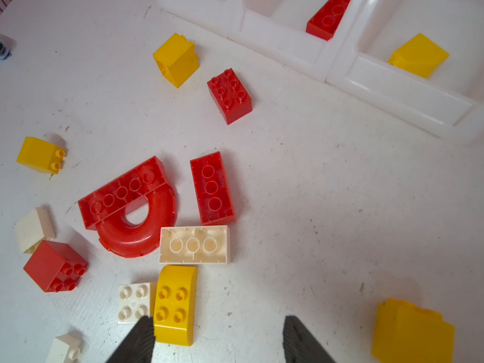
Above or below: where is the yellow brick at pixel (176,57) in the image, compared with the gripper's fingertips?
above

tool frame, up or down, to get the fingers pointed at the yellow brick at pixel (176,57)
up

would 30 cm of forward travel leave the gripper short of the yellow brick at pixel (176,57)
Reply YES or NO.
NO

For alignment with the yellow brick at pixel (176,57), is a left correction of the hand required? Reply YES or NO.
YES

